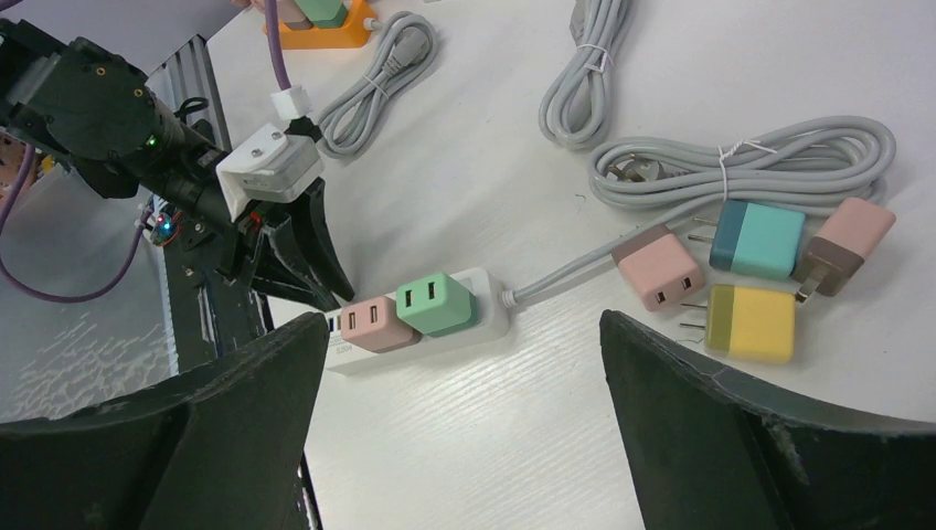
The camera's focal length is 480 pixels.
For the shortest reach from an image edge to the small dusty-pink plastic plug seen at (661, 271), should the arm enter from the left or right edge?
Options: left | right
right
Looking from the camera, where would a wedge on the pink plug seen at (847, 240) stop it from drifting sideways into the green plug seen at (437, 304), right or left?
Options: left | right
left
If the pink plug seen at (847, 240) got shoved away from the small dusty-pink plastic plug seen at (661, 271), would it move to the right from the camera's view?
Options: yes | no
yes
